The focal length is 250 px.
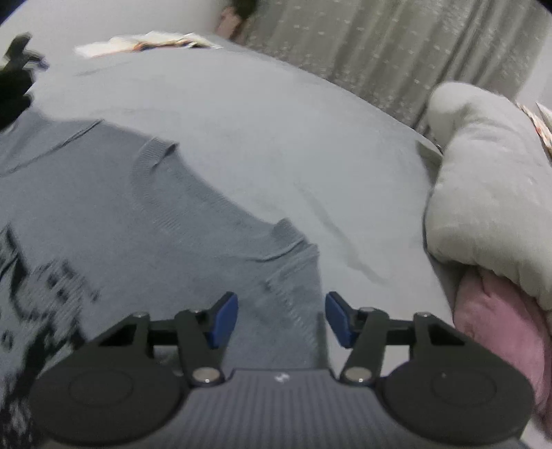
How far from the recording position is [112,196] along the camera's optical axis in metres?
0.192

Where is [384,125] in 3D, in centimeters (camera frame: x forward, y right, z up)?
(75.2, 34.2, 37.3)

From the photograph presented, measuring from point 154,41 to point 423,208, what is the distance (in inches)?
43.73

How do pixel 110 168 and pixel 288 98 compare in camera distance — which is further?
pixel 288 98

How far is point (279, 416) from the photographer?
0.042 m

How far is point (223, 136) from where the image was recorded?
0.330 meters

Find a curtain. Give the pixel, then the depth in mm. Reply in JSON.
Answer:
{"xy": [380, 52], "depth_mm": 1499}

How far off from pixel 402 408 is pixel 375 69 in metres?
2.176

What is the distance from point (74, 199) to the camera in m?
0.172

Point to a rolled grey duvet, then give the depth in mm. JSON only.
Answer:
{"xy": [490, 193], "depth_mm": 227}

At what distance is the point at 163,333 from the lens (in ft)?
0.261

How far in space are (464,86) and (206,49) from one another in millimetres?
986

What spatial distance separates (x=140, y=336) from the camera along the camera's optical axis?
2.74 inches

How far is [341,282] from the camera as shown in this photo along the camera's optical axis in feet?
0.721

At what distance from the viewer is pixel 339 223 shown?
28.1 cm

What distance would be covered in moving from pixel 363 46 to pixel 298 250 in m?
2.092

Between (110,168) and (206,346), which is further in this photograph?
(110,168)

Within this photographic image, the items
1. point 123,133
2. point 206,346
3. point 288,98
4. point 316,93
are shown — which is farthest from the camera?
point 316,93

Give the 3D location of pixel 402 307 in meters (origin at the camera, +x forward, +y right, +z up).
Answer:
(0.226, 0.118, -0.069)

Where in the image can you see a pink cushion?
[500,311]
